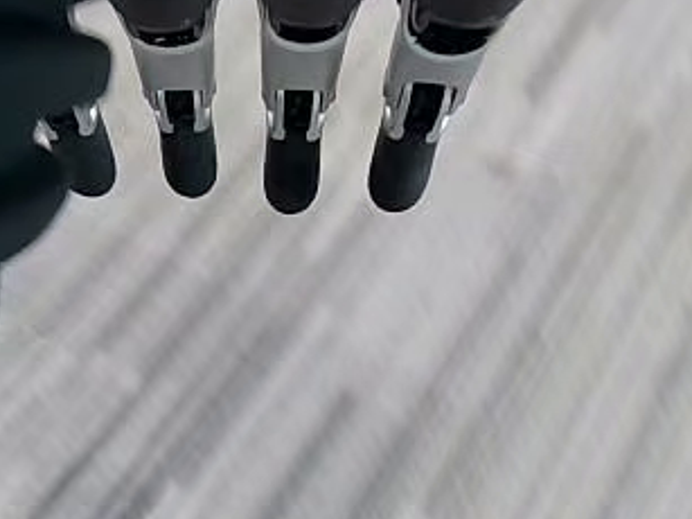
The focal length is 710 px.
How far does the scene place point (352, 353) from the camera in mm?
733

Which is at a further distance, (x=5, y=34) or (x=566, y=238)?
(x=566, y=238)

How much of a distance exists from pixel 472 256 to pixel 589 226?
12.3 centimetres

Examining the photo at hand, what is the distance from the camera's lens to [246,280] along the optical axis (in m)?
0.795

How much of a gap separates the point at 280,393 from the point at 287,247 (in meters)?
0.185

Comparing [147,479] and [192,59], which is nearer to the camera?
[192,59]

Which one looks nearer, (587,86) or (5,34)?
(5,34)

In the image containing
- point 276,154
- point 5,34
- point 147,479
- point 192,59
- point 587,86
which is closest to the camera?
point 5,34

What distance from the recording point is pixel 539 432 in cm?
67.2

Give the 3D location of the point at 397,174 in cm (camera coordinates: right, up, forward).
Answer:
(1.2, 2.1, 18.5)

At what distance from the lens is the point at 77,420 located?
26.77 inches

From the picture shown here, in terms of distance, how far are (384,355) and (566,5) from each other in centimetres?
55.8

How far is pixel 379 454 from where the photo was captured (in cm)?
66.7

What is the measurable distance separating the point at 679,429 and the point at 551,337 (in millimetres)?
136

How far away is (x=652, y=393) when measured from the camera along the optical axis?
2.260 ft

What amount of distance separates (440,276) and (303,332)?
158mm

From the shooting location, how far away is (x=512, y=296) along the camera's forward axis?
0.761 m

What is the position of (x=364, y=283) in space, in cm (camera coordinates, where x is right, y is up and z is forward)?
(1.8, -2.6, 78.4)

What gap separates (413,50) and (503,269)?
2.248 ft

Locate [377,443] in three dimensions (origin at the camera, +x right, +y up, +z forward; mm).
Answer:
(31, -175, 674)

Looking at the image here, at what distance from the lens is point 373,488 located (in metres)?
0.647

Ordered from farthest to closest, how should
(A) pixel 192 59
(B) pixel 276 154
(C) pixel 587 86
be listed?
(C) pixel 587 86 > (B) pixel 276 154 > (A) pixel 192 59

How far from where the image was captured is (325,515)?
2.083 feet
